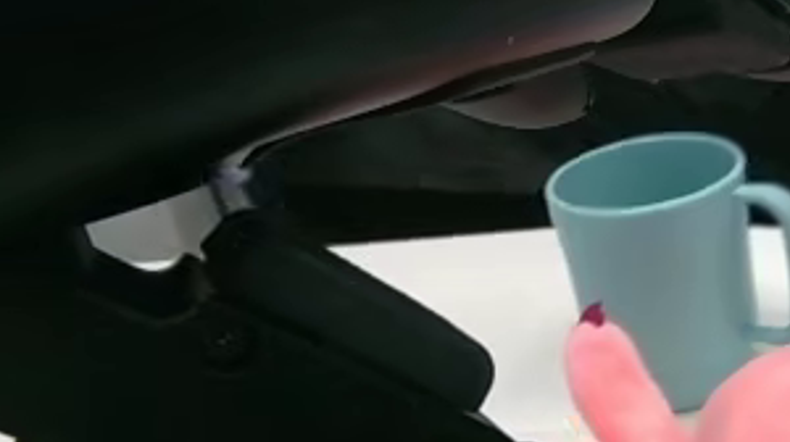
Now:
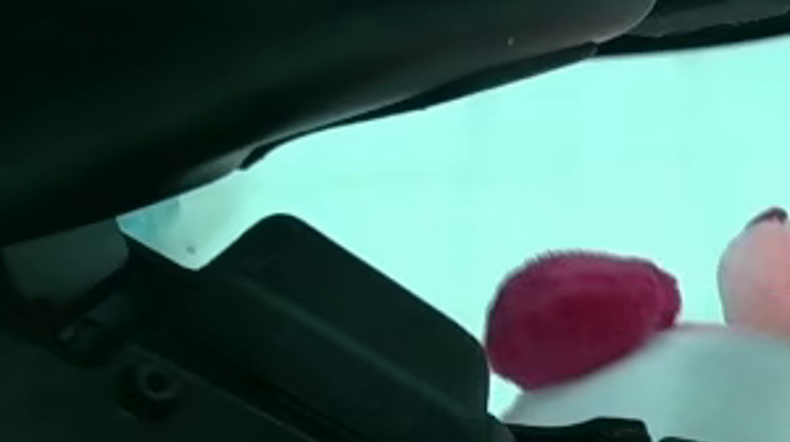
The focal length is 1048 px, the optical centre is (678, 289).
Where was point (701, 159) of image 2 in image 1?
out of view
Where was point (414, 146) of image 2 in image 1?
out of view
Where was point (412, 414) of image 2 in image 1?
on the gripper
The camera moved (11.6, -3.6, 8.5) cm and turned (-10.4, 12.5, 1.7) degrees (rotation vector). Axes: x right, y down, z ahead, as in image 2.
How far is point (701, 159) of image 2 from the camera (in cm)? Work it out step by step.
Match in image 1: out of view, so can't triangulate
Depth by eye ≈ 39.9 cm
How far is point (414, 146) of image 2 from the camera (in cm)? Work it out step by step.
Match in image 1: out of view, so can't triangulate
Depth by eye ≈ 41.7 cm
